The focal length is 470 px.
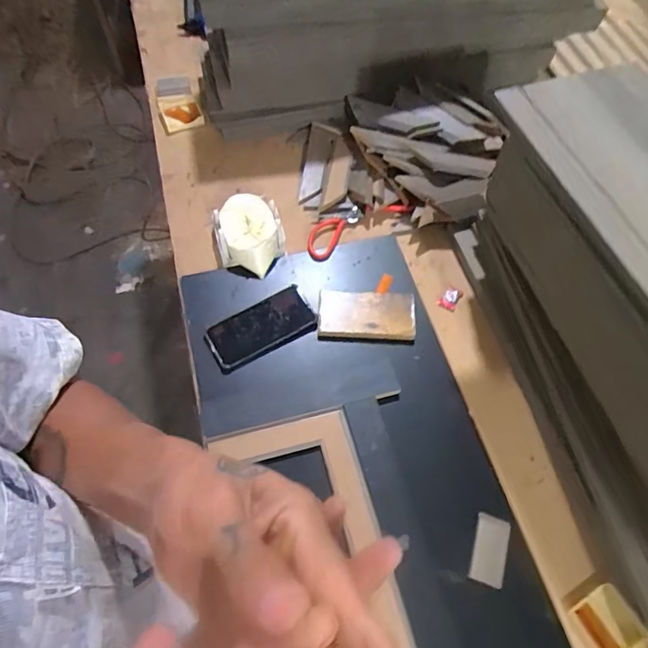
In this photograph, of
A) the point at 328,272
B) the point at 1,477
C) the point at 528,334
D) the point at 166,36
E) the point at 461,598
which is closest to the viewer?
the point at 1,477

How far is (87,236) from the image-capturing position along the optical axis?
1.72 meters

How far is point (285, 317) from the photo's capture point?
73.3cm

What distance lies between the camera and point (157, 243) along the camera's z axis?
5.646ft

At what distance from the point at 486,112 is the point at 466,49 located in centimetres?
12.5

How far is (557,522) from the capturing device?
2.030ft

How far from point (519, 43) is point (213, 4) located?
548 millimetres

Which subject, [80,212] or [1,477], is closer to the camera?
[1,477]

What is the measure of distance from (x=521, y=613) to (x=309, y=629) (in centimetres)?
54.2

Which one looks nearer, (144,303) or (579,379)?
(579,379)

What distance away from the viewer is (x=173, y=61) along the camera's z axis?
1011 millimetres

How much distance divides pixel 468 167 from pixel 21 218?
1.72 metres

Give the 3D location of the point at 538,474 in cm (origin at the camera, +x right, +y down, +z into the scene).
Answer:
(29.7, 20.9, 64.8)

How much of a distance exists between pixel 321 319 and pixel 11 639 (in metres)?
0.55

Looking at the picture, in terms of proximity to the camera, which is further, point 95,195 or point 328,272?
point 95,195

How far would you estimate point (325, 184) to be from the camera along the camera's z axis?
2.764ft

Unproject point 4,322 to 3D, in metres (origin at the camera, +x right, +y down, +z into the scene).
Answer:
(-0.230, -0.001, 0.339)

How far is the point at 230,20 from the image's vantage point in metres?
0.75

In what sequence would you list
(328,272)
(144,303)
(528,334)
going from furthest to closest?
(144,303) > (328,272) > (528,334)

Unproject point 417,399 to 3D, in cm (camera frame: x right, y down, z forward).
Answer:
(13.7, 11.1, 68.9)

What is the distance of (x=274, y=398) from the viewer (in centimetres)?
67.5

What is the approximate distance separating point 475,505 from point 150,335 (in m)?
1.27

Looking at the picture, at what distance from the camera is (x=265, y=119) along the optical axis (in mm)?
879
